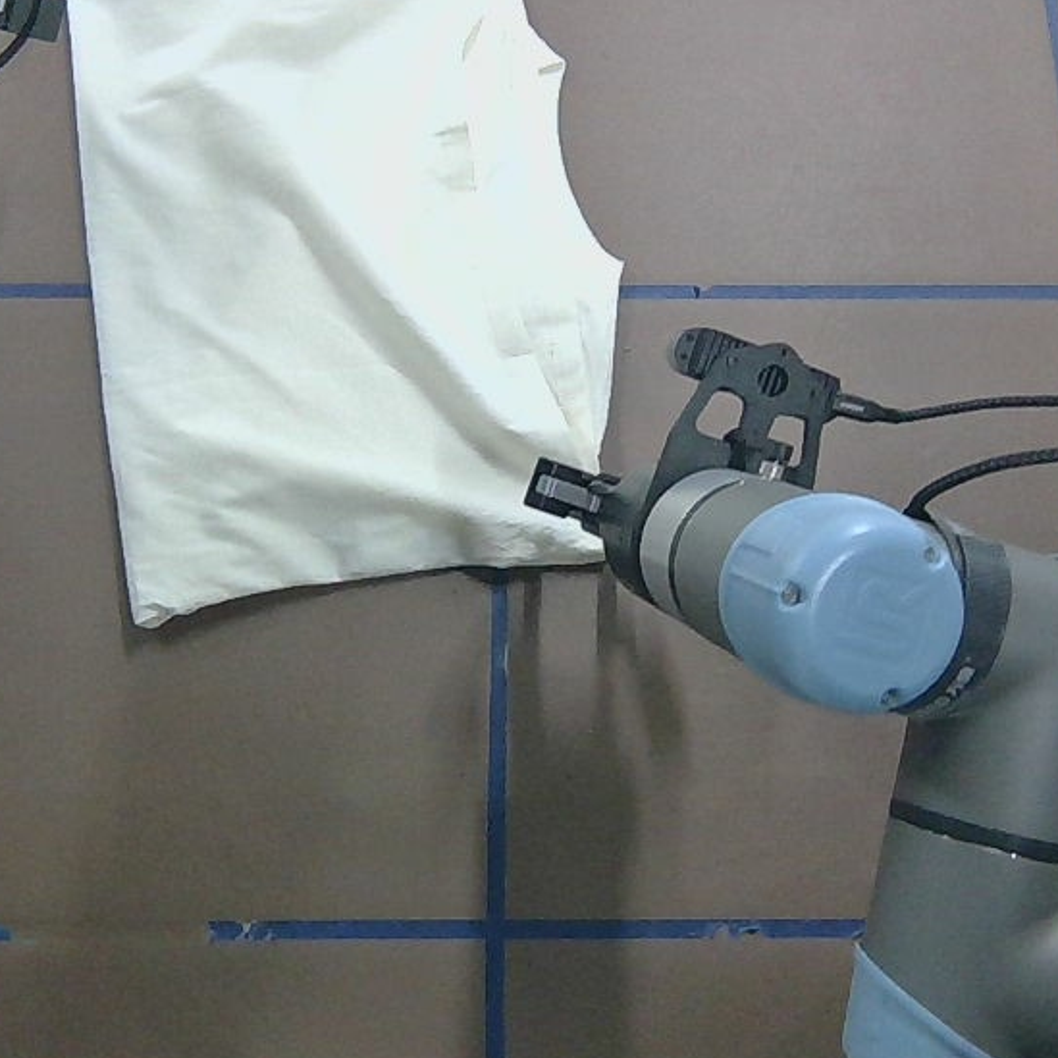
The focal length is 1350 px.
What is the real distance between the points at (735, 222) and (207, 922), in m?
0.555
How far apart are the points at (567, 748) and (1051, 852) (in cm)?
33.2
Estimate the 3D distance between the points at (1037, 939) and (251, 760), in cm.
45.4
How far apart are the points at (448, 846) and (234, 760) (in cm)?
13.5
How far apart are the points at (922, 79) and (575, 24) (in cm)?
25.3
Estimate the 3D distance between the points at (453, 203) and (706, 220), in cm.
17.3
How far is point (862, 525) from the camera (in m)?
0.472
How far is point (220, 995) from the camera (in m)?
0.741
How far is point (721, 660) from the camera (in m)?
0.815
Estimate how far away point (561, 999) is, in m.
0.744
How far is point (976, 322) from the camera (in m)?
0.893
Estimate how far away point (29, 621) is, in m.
0.817
